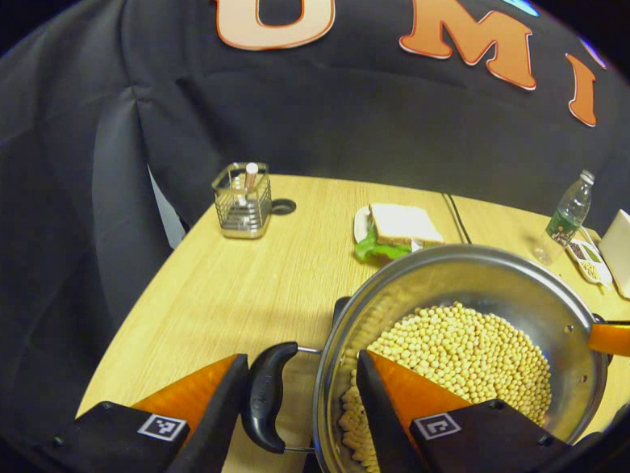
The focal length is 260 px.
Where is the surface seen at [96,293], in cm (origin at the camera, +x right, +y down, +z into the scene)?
(-49.5, 14.0, 40.9)

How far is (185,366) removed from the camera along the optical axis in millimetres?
208

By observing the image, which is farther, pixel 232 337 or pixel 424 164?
pixel 424 164

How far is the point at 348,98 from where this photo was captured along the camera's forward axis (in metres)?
0.46

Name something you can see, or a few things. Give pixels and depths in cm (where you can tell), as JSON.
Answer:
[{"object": "plate", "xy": [361, 224], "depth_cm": 40.2}, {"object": "wire holder", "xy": [242, 198]}, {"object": "steel pot", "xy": [491, 276], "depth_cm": 20.4}]

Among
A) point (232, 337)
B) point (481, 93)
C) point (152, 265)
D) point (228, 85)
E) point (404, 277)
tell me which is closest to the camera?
point (404, 277)

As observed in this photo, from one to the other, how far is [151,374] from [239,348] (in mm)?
108

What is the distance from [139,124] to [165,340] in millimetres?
584

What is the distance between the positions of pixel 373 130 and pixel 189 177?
50.1 cm

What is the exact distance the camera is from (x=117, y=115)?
0.39 meters

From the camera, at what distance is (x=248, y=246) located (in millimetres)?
367

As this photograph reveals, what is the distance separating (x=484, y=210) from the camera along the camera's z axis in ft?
1.72

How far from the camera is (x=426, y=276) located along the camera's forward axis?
202mm

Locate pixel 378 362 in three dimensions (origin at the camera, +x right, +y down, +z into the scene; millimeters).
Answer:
(37, 79, 124)

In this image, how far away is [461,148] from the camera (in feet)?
1.61

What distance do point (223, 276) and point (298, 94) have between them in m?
0.45

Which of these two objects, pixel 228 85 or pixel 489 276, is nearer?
pixel 489 276

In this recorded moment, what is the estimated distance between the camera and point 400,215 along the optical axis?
406 mm
